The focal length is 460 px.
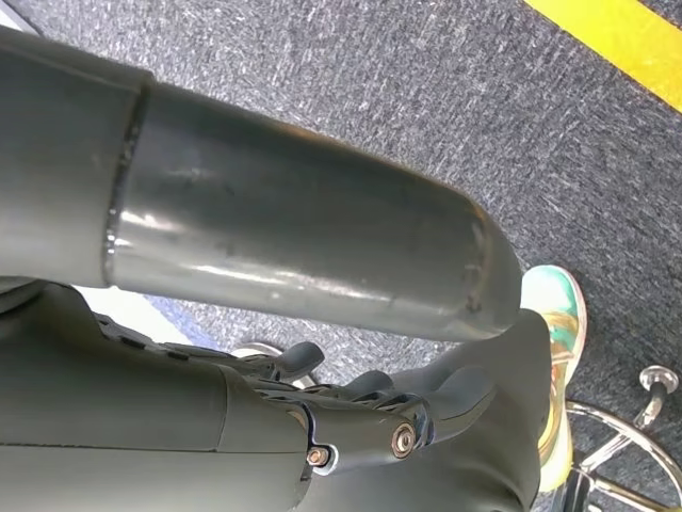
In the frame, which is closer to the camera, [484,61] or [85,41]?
[484,61]

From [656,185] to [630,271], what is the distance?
123mm

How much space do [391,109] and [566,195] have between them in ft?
0.917

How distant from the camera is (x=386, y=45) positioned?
64.9cm

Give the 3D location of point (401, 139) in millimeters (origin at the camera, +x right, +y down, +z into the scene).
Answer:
(93, -178, 697)

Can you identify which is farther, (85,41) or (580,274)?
(85,41)

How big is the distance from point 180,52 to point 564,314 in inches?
31.00

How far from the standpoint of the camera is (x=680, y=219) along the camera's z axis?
1.775 feet

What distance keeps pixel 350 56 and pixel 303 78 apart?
95mm

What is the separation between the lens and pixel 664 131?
1.684 ft

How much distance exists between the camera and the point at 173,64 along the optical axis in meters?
0.873

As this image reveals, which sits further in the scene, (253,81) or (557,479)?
(253,81)

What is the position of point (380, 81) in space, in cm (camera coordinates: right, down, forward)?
(6.0, -25.7, 67.6)

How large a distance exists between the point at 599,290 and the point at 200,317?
916 mm

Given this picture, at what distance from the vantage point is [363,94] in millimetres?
699

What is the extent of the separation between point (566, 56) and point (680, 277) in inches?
12.64

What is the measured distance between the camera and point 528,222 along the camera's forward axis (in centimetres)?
64.6

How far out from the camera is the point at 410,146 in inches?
27.30

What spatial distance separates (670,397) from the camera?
0.639m

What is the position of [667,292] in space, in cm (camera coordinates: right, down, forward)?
(43.8, 4.9, 58.3)

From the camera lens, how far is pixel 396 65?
2.142 ft
